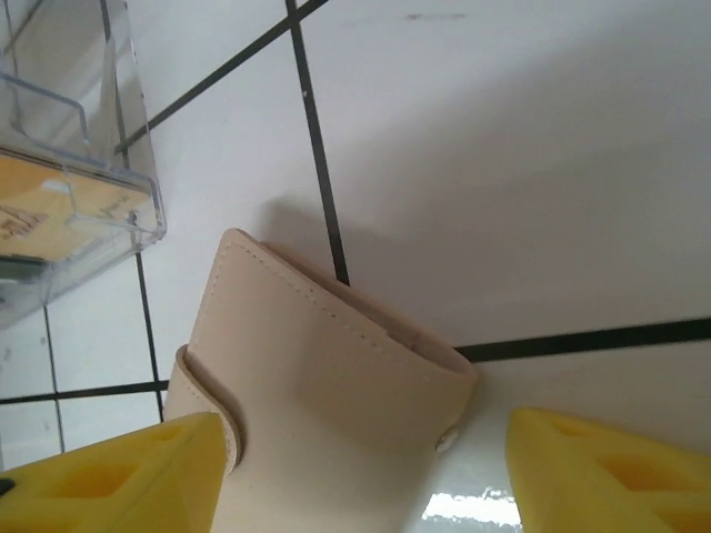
Looking at this photo, what's the depth of the point at (401,295) in inches? -> 4.2
What's the length of the vector from the point at (180,382) to the point at (687,329) in inches? -> 4.8
Depth of the point at (560,123) from the viewer in inches? -> 3.4
Distance of the point at (138,366) from the lens in inches? -> 7.1
Which has the lower depth value, the point at (687,329) or the point at (444,241)? -> point at (687,329)
Distance of the point at (444,241) relative to the point at (393,28) in inches? -> 2.1
Estimate depth: the point at (393,28). Report lengths in inches. -> 4.2
